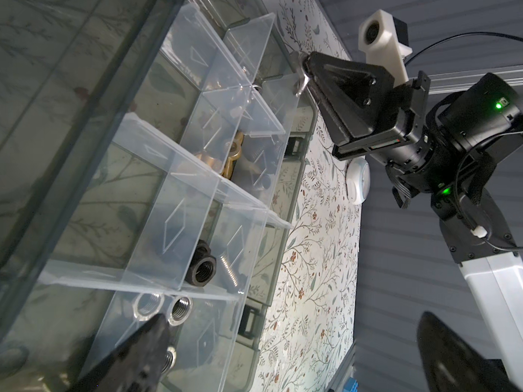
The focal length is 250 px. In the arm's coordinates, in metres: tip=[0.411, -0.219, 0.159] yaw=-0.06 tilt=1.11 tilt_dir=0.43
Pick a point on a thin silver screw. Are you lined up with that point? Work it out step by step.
Thin silver screw: at (227, 270)
Where the gripper would land if lowered straight down: (151, 282)
Error right in the picture: about 0.078 m
Error up in the picture: about -0.021 m (as if seen from straight overhead; perspective puts the point's pixel above the landing spot)
Picture right, in the arm's axes = (cos(yaw), sin(yaw)) = (cos(-0.06), sin(-0.06)) = (0.998, -0.060)
Picture up, in the arm's axes = (-sin(yaw), cos(yaw)) = (0.060, 0.998)
Move = error right * picture right + error up * picture up = 0.078 * (0.998, -0.060) + (-0.021) * (0.060, 0.998) = (0.077, -0.026) m
New position = tip + move = (0.411, -0.219) + (0.077, -0.026) = (0.488, -0.245) m
Distance to move = sqrt(0.077^2 + (-0.026)^2) = 0.081 m
Lined up (within 0.02 m)? 0.081 >= 0.02, so no
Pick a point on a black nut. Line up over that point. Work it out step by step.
Black nut: at (201, 268)
Where the gripper would land if lowered straight down: (151, 282)
Error right in the picture: about 0.064 m
Error up in the picture: about -0.018 m (as if seen from straight overhead; perspective puts the point's pixel above the landing spot)
Picture right, in the arm's axes = (cos(yaw), sin(yaw)) = (cos(-0.06), sin(-0.06)) = (0.998, -0.060)
Picture up, in the arm's axes = (-sin(yaw), cos(yaw)) = (0.060, 0.998)
Move = error right * picture right + error up * picture up = 0.064 * (0.998, -0.060) + (-0.018) * (0.060, 0.998) = (0.063, -0.022) m
New position = tip + move = (0.411, -0.219) + (0.063, -0.022) = (0.474, -0.241) m
Distance to move = sqrt(0.063^2 + (-0.022)^2) = 0.067 m
Lined up already (within 0.02 m)? 0.067 >= 0.02, so no
